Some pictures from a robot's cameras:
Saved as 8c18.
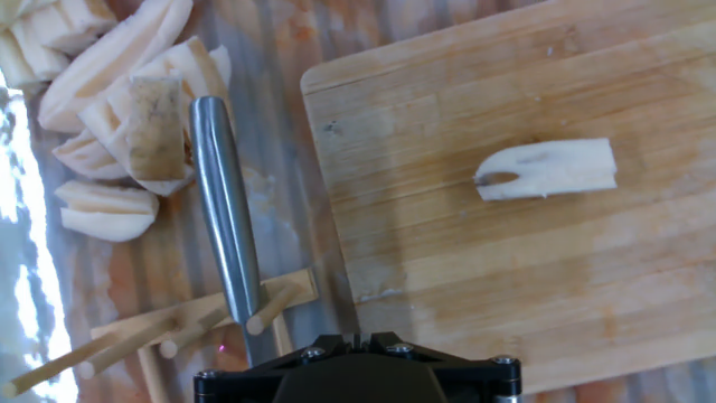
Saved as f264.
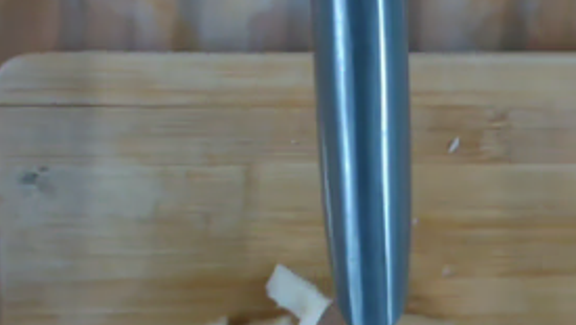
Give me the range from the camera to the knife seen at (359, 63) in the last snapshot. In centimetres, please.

16.0 centimeters

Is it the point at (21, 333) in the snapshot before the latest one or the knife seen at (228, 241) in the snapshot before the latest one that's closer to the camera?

the knife seen at (228, 241) in the snapshot before the latest one

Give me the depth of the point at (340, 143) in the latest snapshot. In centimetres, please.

16.4 centimeters

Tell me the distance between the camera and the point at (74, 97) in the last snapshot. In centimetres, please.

33.5 centimeters

